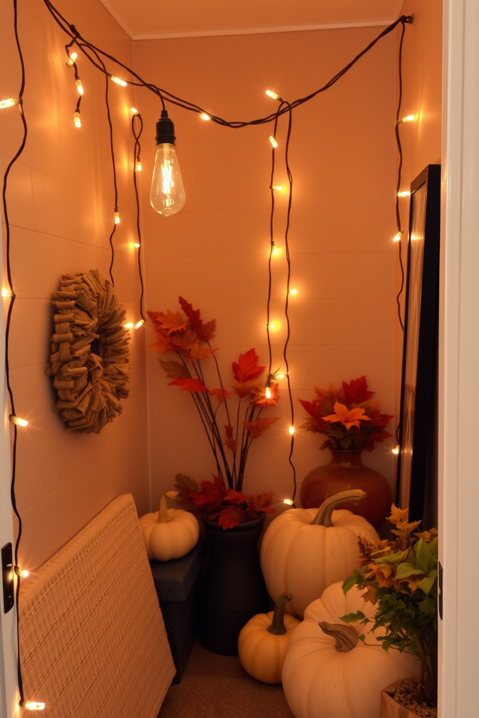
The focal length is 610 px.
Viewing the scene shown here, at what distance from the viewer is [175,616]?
7.37 ft

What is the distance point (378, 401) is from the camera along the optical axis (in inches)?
96.0

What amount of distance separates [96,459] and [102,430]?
109mm

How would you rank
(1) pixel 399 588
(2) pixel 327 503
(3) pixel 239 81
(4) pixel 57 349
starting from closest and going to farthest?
(1) pixel 399 588 < (4) pixel 57 349 < (2) pixel 327 503 < (3) pixel 239 81

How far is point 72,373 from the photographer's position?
1729 mm

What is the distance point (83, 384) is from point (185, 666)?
128cm

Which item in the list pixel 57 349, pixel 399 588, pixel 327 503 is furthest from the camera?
pixel 327 503

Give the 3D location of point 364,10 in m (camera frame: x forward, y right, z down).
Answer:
(2.39, 0.49, -1.37)

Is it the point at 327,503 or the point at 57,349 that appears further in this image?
the point at 327,503

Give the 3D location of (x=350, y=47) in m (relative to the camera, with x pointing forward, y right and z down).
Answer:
(2.50, 0.46, -1.28)

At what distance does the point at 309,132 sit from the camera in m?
2.54

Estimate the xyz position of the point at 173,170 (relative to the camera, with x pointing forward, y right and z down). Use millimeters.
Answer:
(1823, -198, -569)

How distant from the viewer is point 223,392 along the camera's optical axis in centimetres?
251

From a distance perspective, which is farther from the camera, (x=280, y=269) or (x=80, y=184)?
(x=280, y=269)

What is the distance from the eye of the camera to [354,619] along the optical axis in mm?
1373

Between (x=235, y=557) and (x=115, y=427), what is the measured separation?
72cm

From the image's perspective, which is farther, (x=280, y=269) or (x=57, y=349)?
(x=280, y=269)

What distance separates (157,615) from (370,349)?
134 centimetres

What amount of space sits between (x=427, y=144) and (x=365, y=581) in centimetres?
137

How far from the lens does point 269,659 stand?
84.9 inches

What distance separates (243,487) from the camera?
2.68m

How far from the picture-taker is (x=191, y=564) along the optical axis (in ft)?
7.61

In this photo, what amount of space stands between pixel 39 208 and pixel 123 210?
74cm
